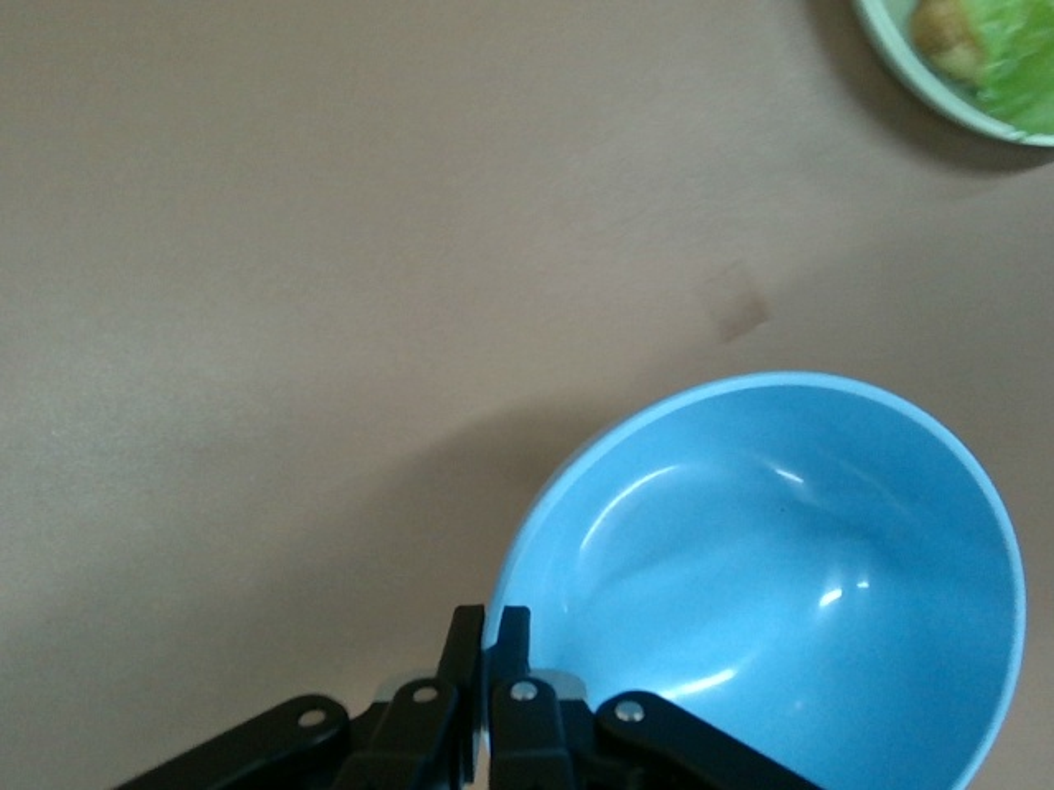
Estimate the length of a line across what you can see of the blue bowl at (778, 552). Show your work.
Actual size ≈ 11.5 cm
Opposite edges: (551, 482), (1021, 649)
Apparent size = √((1021 − 551)² + (649 − 482)²) = 499 px
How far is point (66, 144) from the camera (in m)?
0.237
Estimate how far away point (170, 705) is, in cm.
27.6
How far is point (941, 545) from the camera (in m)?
0.155
